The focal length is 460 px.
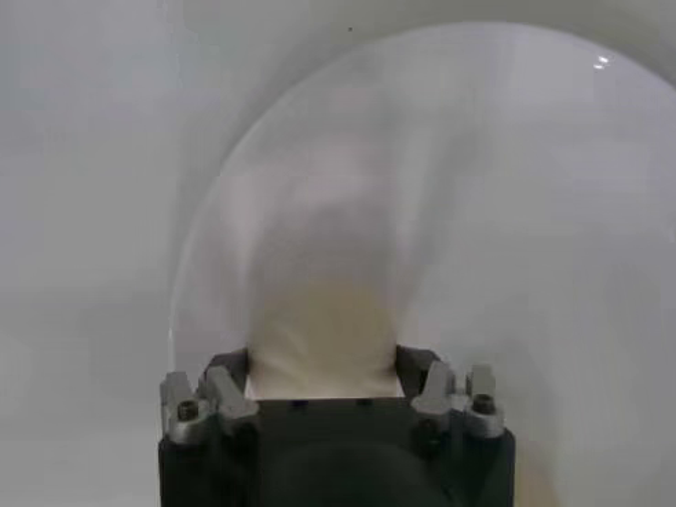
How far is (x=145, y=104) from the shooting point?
0.245 metres

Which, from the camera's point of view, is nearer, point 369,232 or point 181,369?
point 181,369

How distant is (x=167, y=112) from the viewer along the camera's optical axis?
0.806 ft

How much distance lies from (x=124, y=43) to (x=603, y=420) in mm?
341

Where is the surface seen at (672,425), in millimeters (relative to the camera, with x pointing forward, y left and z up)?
(262, -187, -96)

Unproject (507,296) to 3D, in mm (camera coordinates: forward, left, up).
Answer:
(258, -94, -24)

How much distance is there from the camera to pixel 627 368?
0.262 meters

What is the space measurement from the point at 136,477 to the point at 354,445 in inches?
6.51

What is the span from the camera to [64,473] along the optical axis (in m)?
0.235

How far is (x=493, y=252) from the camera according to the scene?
0.257m

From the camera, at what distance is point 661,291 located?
10.30 inches

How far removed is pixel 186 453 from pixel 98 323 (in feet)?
0.442

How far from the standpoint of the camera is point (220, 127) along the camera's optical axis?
0.815ft

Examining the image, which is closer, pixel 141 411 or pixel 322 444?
pixel 322 444

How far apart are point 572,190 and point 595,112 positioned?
0.043 m

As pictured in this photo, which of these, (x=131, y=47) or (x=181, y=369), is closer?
(x=181, y=369)

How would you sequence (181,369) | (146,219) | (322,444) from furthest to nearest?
(146,219) > (181,369) > (322,444)

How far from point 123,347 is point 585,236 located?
26.4 cm

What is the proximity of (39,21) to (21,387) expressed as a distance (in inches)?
7.92

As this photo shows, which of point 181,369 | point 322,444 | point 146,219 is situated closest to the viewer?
point 322,444

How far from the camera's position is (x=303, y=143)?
9.25 inches

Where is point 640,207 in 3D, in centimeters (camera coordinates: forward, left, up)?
(25.9, -16.6, 2.5)

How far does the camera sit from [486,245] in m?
0.256
